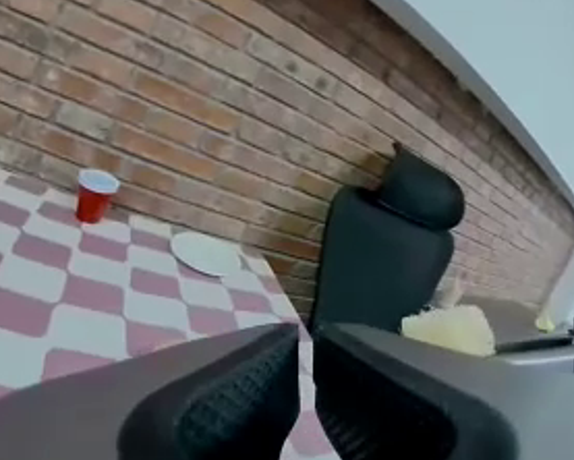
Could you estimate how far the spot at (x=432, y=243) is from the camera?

36.5 inches

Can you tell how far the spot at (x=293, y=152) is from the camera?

30.2 inches

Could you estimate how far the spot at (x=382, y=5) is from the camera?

23.7 inches

